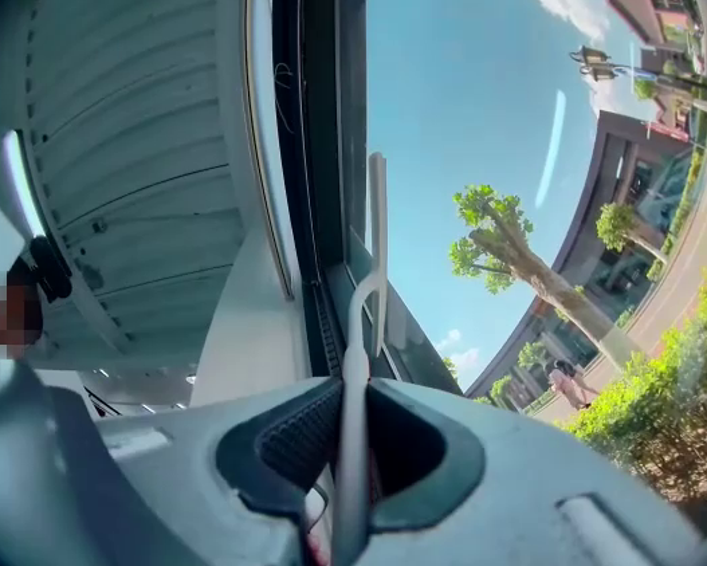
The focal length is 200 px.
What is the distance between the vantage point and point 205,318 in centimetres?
156.3

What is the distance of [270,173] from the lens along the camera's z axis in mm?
297

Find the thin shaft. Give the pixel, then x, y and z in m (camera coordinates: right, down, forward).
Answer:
[356,361], at (0.001, 0.045, 0.113)

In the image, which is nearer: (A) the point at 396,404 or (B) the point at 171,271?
(A) the point at 396,404

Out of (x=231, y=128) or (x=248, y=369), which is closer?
(x=248, y=369)

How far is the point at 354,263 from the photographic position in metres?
0.467

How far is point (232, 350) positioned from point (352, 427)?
368 mm

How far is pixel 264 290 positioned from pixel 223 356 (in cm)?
19.9

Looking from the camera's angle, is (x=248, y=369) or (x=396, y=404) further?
(x=248, y=369)

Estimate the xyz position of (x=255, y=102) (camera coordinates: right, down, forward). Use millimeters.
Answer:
(-144, -260, 218)

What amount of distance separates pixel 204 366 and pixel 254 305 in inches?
7.02

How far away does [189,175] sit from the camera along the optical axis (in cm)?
95.9

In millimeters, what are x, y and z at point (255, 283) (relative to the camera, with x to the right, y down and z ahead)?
(-269, 3, 528)

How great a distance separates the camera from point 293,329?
402mm

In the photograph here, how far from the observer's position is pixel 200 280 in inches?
53.91

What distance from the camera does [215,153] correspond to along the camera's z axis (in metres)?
0.942

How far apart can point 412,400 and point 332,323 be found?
25.9 cm

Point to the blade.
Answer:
(377, 228)

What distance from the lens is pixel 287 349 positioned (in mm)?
365
